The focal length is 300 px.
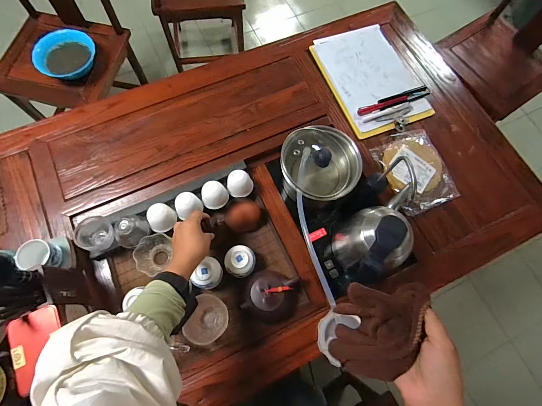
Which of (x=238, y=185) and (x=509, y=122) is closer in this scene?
(x=238, y=185)

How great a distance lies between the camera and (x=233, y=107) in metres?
0.783

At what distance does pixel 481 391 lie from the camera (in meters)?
1.450

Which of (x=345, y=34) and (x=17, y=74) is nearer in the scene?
(x=345, y=34)

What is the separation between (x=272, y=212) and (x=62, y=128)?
1.853 feet

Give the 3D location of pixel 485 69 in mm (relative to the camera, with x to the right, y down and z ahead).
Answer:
(1002, -624, 1400)

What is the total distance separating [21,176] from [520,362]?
1934mm

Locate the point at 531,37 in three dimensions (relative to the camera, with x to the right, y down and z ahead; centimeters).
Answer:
(114.2, -73.0, 131.8)

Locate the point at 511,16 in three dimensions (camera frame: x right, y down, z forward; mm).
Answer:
(1644, -1278, 2052)

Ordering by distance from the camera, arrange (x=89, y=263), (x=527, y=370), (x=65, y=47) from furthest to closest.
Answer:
1. (x=527, y=370)
2. (x=65, y=47)
3. (x=89, y=263)

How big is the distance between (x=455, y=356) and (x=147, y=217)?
588 mm

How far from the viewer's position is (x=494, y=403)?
4.492 ft

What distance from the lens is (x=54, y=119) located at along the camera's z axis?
2.468 feet

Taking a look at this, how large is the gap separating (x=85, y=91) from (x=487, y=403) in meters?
2.239

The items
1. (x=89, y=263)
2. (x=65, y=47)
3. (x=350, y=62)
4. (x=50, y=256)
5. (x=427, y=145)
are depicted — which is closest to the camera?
(x=50, y=256)

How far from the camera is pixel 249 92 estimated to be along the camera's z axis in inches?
31.90

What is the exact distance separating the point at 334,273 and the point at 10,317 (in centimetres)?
61.0

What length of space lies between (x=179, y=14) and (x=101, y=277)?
1.256 meters

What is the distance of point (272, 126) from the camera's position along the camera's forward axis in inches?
30.01

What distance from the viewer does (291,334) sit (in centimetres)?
63.5

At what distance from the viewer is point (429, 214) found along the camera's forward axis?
717mm

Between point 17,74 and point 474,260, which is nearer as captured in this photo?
point 474,260

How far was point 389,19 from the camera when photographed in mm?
899
